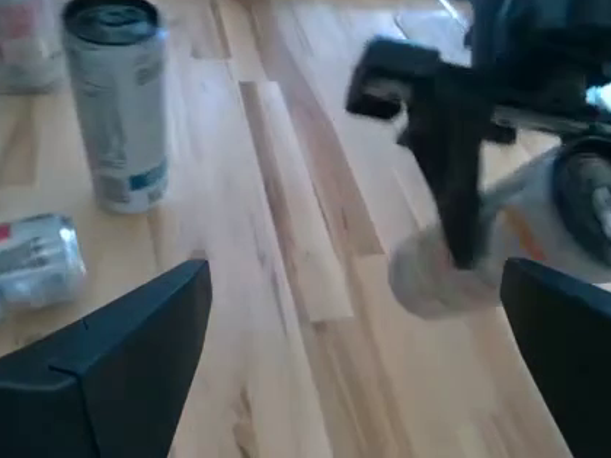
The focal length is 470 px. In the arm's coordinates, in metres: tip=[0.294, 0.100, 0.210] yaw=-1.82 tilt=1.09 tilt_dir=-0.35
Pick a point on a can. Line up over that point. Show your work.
Can: pixel (572, 211)
Going straight down, the gripper lands: below the image
Error right in the image ≈ 0.091 m
Error up in the image ≈ 0.054 m
Image right, in the arm's axes = (cos(yaw), sin(yaw)) = (cos(-1.82), sin(-1.82)) = (-0.247, -0.969)
Image up, in the arm's axes = (-sin(yaw), cos(yaw)) = (0.969, -0.247)
Move = error right × image right + error up × image up = 0.091 × (-0.247, -0.969) + 0.054 × (0.969, -0.247) = (0.030, -0.102) m
New position = tip + move = (0.294, 0.100) + (0.030, -0.102) = (0.324, -0.002) m
Distance to move = √(0.030² + (-0.102)²) = 0.106 m
Lined up before moving (within 0.02 m)? 0.106 ≥ 0.02, so no
